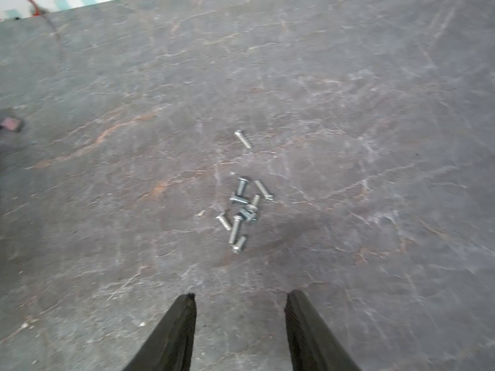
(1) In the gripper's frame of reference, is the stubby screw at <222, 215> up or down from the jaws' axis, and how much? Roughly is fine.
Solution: down by 2 cm
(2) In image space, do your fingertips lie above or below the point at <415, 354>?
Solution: above
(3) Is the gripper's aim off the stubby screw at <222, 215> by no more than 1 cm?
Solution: no
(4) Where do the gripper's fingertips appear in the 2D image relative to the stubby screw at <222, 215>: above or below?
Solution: below
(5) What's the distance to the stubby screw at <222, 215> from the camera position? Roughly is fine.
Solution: 20 cm
